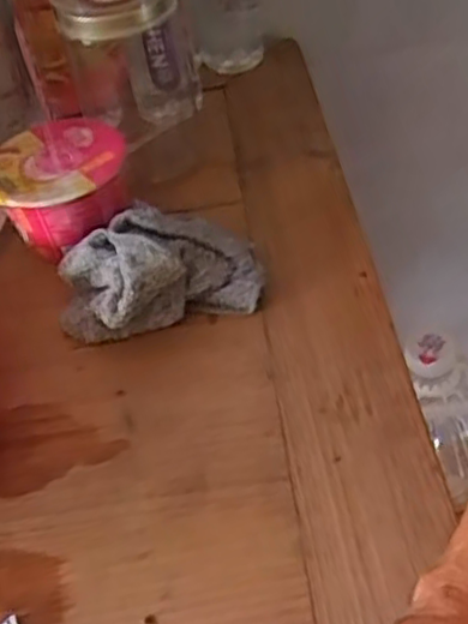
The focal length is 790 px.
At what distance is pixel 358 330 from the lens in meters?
0.508

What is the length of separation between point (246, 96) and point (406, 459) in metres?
0.393

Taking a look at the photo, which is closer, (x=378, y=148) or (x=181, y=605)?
(x=181, y=605)

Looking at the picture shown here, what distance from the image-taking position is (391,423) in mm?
458

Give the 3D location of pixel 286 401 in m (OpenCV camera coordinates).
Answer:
(0.031, 0.053, 0.477)

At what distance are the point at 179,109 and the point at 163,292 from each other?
213 millimetres

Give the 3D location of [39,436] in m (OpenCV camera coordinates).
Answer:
(-0.113, 0.072, 0.481)

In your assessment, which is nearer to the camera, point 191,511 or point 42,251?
point 191,511

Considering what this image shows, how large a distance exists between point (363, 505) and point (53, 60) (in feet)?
1.479

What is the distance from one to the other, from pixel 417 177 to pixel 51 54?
50.6 cm

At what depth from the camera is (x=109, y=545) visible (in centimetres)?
43.0

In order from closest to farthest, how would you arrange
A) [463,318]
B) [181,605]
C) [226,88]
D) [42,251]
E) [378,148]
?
[181,605]
[42,251]
[226,88]
[378,148]
[463,318]

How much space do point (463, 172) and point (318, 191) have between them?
479 millimetres

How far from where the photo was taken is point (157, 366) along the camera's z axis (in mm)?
507

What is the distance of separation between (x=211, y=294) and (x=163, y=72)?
240 mm

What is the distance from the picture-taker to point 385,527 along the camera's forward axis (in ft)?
1.361

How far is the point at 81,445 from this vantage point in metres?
0.473

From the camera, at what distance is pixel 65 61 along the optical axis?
66.9 centimetres

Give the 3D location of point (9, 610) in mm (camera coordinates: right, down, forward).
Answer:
(-111, 147, 417)

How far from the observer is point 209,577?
1.347ft

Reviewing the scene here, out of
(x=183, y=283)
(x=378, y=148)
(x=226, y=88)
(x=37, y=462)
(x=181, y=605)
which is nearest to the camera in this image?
(x=181, y=605)

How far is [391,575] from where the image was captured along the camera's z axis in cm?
39.7

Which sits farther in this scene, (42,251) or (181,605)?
(42,251)
